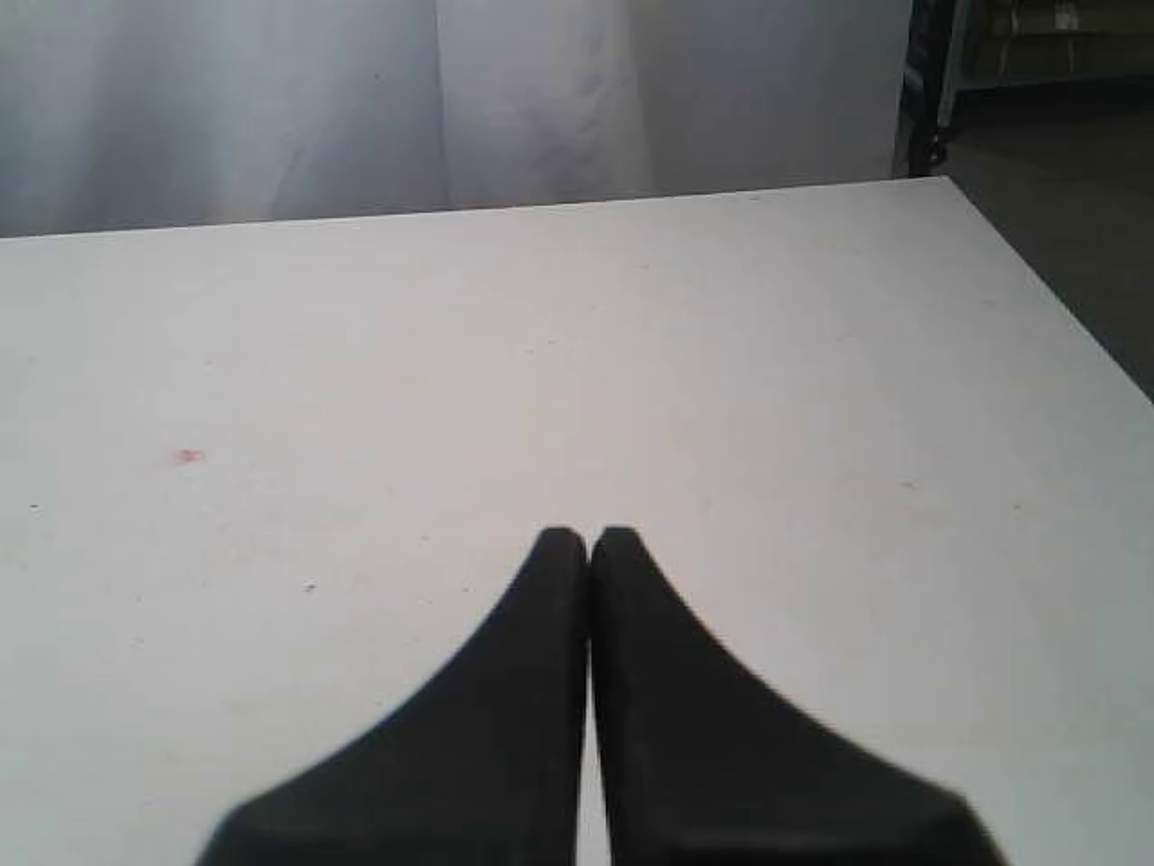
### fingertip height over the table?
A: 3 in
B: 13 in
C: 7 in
C

